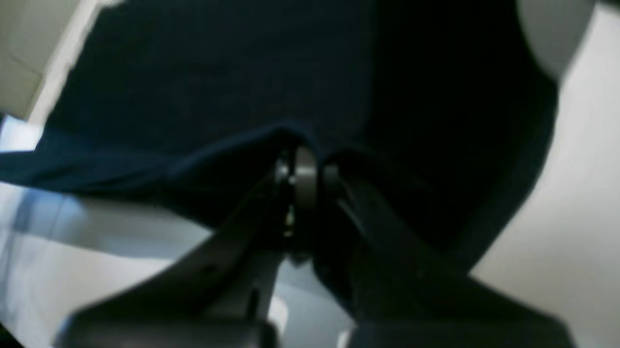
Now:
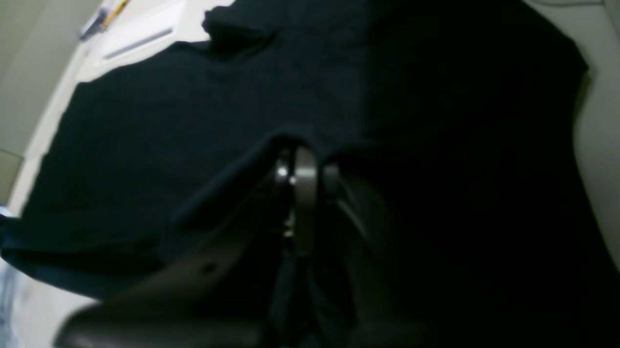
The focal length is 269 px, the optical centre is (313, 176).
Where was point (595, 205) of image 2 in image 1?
[529, 21]
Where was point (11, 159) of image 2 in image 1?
[23, 65]
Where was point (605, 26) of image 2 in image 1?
out of view
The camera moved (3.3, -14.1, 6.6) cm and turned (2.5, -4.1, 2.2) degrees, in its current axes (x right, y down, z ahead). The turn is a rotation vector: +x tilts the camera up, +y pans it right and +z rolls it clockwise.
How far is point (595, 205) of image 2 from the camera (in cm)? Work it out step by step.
Same point in image 1: (529, 21)
Lens distortion: small
Corrected for the turn = (529, 21) rotated by (-2.5, 4.1, -2.2) degrees = (550, 19)
Disparity in y = 19 - 205 = -186 px
Pixels from centre = 19 - 176 = -157 px
Depth = (focal length · move down - pixels from centre · move ahead) / disparity = (269 · (-14.1) - (-157) · 6.6) / (-186) = (-3792.9 - (-1036.2)) / (-186) = -2756.7 / (-186) = 14.8 cm
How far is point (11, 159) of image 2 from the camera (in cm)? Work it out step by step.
Same point in image 1: (23, 65)
Lens distortion: too large to triangulate
Estimated depth ≈ 50.2 cm
